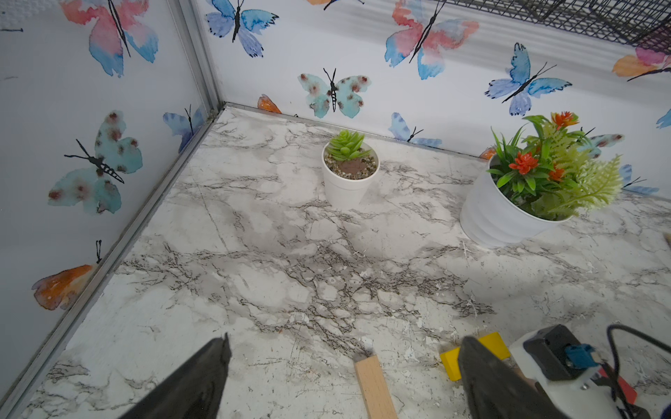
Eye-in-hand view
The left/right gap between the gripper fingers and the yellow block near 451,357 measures 14.5 cm right.
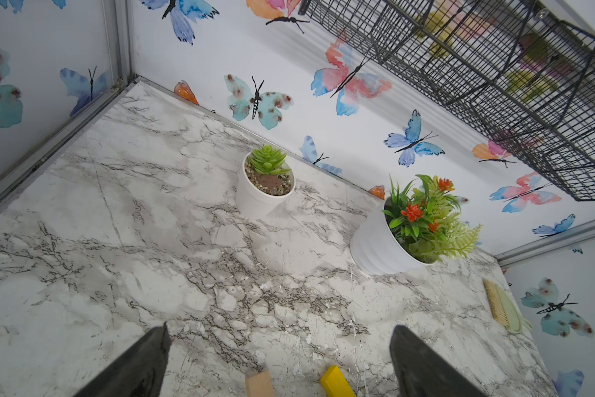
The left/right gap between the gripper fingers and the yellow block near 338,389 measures 8.8 cm right.
